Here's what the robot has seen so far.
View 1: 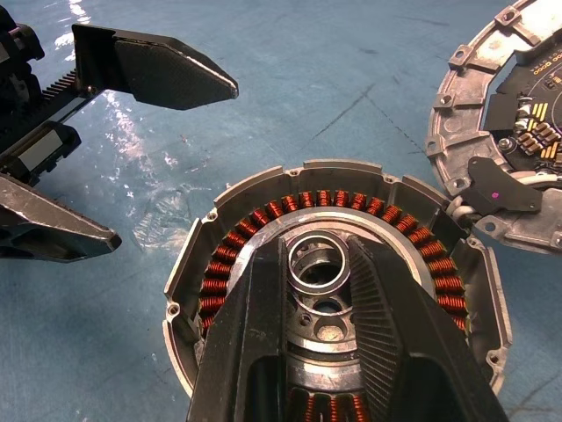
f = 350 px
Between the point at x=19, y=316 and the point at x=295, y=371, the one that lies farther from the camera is the point at x=19, y=316.
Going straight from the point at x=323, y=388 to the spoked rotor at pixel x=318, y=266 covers 3.4cm.
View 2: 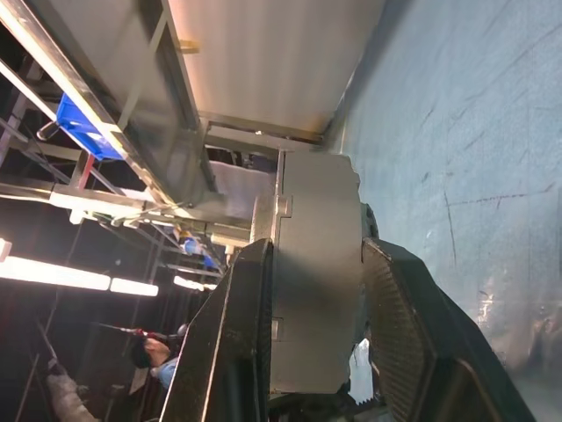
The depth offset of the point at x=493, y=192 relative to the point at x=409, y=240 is -10.5cm.
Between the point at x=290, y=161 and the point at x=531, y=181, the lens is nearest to the point at x=290, y=161.
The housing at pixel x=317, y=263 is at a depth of 9.5cm.
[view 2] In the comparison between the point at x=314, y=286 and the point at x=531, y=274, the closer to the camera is the point at x=314, y=286.
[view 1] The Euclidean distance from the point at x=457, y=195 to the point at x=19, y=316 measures 17.1cm.
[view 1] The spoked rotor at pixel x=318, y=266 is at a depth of 10.5cm.
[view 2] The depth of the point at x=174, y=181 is 89.5cm.
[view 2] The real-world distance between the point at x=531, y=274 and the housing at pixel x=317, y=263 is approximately 13.7cm.
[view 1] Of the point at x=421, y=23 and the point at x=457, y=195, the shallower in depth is the point at x=457, y=195.
